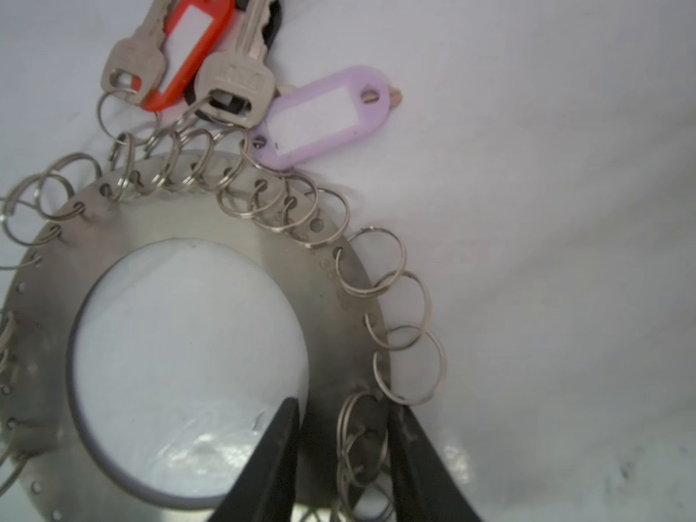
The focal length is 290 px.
What depth does the camera see the surface at column 245, row 278 at?
[A] 44.4 cm
[B] 4.9 cm
[C] 10.2 cm
[D] 21.2 cm

[C]

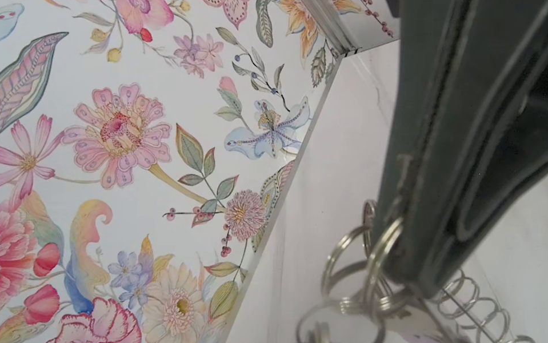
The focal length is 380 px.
What depth does the camera see the surface at column 460, row 136 at?
[A] 13.6 cm
[B] 6.8 cm
[C] 9.6 cm

[B]

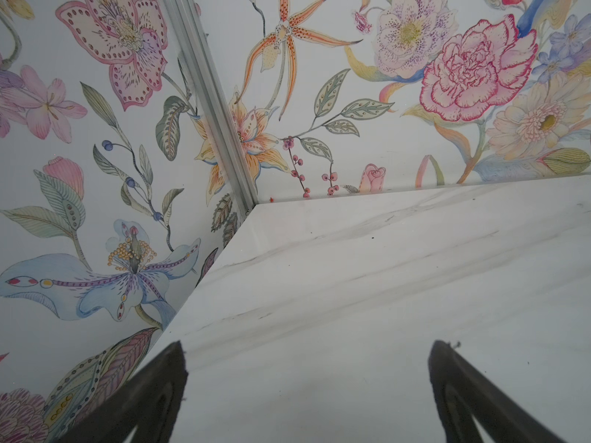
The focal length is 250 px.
What depth does the camera see the surface at column 214, row 367 at?
[A] 12.8 cm
[B] 25.1 cm

[B]

